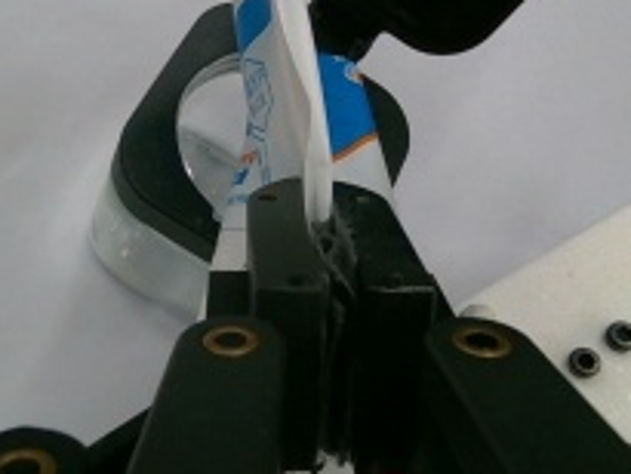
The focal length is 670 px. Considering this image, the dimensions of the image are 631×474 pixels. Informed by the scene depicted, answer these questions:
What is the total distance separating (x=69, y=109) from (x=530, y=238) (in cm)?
21.3

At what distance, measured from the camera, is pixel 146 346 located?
234mm

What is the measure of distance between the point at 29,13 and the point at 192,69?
116 millimetres

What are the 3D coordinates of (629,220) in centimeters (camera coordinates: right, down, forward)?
(5.0, -0.3, 11.4)

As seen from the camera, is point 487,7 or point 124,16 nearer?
point 487,7

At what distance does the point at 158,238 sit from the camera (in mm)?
186

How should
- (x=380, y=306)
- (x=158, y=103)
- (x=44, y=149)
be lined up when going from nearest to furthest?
(x=380, y=306) < (x=158, y=103) < (x=44, y=149)

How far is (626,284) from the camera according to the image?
0.363ft

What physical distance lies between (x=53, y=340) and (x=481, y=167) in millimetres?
206

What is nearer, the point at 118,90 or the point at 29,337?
the point at 29,337

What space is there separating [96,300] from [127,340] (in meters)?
0.018

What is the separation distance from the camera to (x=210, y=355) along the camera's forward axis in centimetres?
7.1

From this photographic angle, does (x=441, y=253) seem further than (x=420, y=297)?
Yes

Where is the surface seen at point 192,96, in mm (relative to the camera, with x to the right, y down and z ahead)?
(-35, -40, 187)

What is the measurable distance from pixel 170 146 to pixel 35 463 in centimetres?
12.3

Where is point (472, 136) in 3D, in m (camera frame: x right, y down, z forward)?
(0.073, -0.048, 0.326)

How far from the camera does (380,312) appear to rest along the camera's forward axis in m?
0.082

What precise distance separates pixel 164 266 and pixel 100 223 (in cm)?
2.7

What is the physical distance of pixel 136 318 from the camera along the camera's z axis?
0.773 ft

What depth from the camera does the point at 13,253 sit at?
0.736ft

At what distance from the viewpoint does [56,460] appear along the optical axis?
0.191ft

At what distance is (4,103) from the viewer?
9.40 inches

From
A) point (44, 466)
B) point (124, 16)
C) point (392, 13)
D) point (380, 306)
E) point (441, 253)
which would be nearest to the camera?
point (44, 466)
